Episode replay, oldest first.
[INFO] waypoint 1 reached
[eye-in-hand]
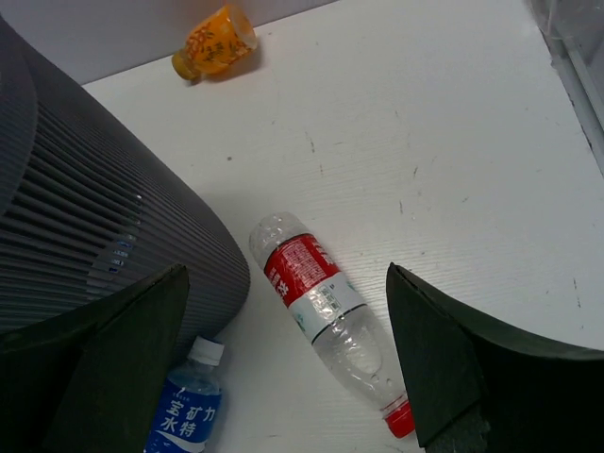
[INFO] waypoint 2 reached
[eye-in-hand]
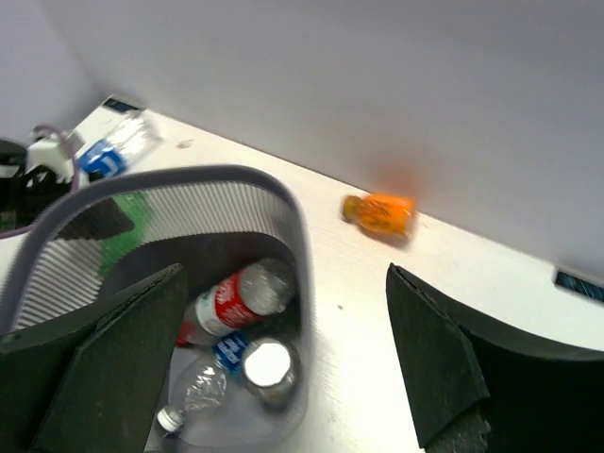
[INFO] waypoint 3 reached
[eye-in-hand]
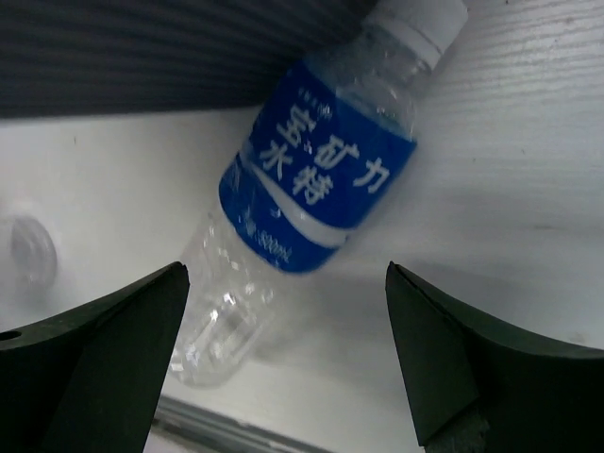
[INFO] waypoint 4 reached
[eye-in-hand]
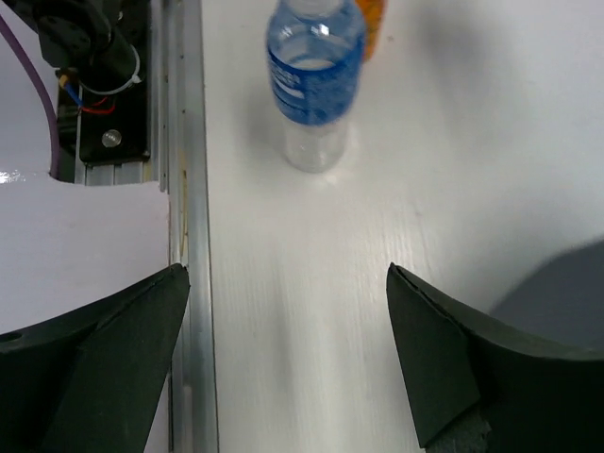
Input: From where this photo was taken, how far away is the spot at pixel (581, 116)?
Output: about 36.9 cm
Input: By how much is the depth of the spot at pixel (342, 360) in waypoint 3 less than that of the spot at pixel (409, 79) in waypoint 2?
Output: 23.6 cm
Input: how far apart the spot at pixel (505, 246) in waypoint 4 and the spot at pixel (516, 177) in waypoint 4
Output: about 7.1 cm
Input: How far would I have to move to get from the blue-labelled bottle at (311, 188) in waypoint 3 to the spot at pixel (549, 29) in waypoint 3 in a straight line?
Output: about 11.1 cm
